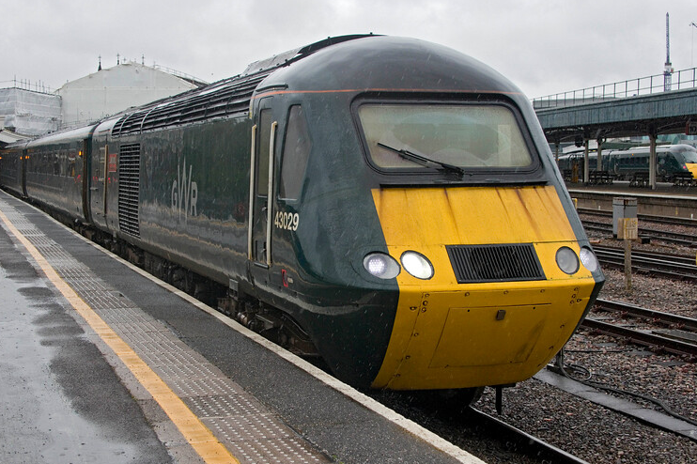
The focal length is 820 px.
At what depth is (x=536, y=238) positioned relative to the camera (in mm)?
6048

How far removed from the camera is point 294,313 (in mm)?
6632

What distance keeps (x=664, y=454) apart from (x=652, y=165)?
37.8 m

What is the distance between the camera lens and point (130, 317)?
860 cm

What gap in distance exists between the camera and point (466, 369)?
609cm

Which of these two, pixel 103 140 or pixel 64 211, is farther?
pixel 64 211

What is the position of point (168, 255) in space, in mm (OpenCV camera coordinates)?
(-2458, 314, 11193)

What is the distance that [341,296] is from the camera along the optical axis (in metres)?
5.88

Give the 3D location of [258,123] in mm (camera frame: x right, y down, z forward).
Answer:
(-823, -995, 7523)

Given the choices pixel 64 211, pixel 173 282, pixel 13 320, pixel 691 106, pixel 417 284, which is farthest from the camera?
pixel 691 106

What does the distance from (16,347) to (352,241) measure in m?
3.38

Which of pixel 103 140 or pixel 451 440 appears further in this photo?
pixel 103 140

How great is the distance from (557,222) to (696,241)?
17.5 m

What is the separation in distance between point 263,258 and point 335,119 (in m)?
1.51

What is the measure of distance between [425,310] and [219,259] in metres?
3.67

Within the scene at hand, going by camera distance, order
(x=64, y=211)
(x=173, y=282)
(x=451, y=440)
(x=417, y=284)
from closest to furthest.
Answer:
(x=417, y=284)
(x=451, y=440)
(x=173, y=282)
(x=64, y=211)

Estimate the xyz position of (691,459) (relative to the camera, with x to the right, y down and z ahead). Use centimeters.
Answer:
(271, 180, 646)

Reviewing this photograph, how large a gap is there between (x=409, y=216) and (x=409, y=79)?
1.34m

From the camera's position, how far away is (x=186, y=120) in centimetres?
1041

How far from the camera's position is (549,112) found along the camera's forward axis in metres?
45.5

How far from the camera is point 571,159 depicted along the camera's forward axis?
2573 inches

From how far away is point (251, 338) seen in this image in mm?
7398
